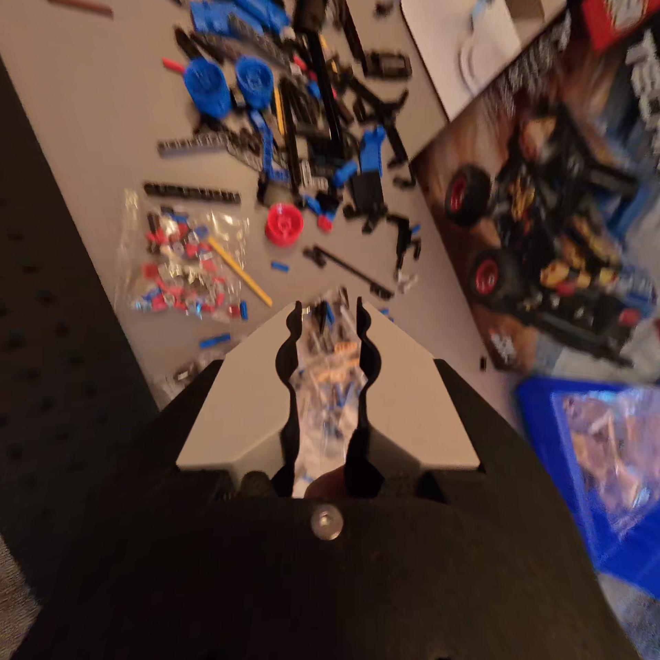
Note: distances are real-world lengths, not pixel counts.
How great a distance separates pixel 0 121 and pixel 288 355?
0.833 ft

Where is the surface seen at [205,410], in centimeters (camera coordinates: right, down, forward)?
(-3.4, 2.2, 7.5)

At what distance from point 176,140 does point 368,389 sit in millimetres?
262

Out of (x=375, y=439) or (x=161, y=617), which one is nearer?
(x=161, y=617)

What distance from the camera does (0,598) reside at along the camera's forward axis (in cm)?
66.9

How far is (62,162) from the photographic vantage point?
20.0 centimetres

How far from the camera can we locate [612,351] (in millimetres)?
216

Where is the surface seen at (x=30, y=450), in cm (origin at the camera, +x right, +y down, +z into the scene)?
(-18.7, 7.5, 17.3)

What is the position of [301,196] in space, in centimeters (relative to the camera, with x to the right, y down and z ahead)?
(-2.6, -12.3, 25.4)

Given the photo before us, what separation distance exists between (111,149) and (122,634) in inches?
11.17

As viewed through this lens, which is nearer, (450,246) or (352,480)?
(352,480)

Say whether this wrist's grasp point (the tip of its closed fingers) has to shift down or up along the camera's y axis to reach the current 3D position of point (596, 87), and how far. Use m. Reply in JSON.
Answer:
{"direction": "up", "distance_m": 0.129}

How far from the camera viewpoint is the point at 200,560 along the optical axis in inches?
1.75

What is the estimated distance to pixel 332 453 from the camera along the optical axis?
257mm

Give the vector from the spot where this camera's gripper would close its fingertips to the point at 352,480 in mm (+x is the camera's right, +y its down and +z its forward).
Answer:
(18, 140, 77)

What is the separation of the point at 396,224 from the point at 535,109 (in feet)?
0.43

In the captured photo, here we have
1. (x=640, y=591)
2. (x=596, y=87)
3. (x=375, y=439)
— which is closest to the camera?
(x=375, y=439)

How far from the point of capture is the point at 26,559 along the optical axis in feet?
0.56

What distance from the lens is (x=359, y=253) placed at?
0.907 feet

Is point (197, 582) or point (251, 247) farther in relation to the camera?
point (251, 247)

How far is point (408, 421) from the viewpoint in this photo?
0.238 ft

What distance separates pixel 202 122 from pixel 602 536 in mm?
582

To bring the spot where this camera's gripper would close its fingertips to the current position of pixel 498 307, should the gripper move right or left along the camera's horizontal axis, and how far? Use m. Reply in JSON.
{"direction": "right", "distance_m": 0.173}

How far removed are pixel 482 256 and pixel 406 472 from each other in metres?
0.27

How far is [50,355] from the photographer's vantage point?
7.01 inches

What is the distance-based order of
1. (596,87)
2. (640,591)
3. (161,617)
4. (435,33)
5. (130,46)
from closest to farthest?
(161,617) → (596,87) → (130,46) → (435,33) → (640,591)

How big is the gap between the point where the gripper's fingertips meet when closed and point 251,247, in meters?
0.13
